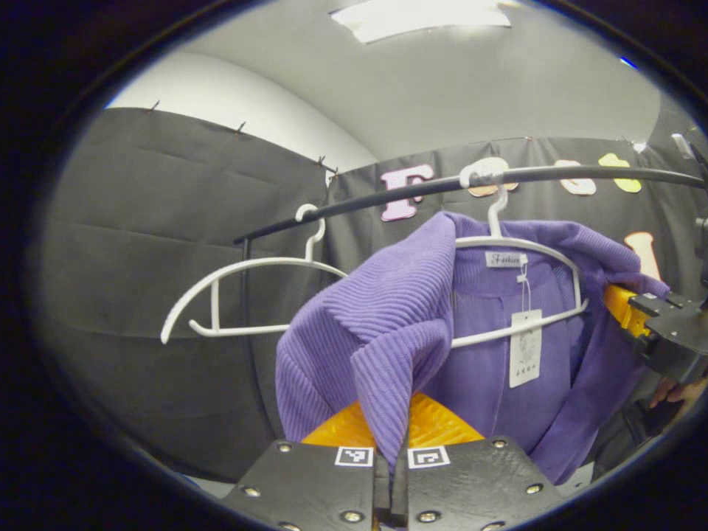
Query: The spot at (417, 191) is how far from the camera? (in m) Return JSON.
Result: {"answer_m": 0.262}
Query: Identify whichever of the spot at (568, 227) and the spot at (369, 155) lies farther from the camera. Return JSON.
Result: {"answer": "spot at (369, 155)"}
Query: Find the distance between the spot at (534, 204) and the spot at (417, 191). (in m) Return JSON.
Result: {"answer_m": 0.765}
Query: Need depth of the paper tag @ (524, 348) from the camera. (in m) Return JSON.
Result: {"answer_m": 0.190}
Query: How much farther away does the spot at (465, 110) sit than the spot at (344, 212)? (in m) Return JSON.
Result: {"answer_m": 1.372}
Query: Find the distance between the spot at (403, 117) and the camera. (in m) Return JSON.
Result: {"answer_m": 2.011}
